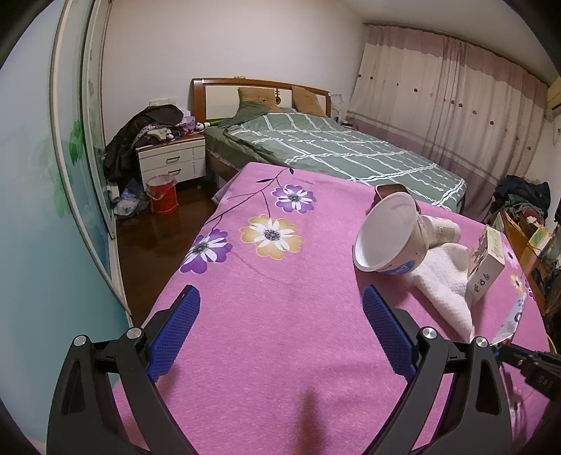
- Is point (179,286) less than 0.1m away from where the picture was taken? Write 1 for yes and 0 for no.
- 0
- How far is point (270,54) to point (179,286)? Roughly is fine. Reply in plain English.
- distance from point (270,54) to point (179,286) is roughly 2.6m
- Camera-to-point (415,274) range? Roughly is fine. Reply in plain English.
- In this image, the depth of point (415,274) is roughly 0.2m.
- Please report how much more distance separates the camera from point (299,58) than from point (425,161). Roughly is fine. Reply in plain English.
- Relative to the camera, point (299,58) is deeper than point (425,161) by 0.3m.
- What's the depth to point (270,54)? Roughly is fine. Reply in plain English.
- In this image, the depth of point (270,54) is roughly 1.8m.
- What distance is there between point (309,298) and point (425,161)? Roughly is fine. Reply in plain English.
- The 3D distance between point (309,298) and point (425,161) comes to 2.2m.
- What's the z-distance of point (309,298) from the camera? Roughly is fine. Reply in plain English.
- The range from the camera to point (309,298) is 0.2m.
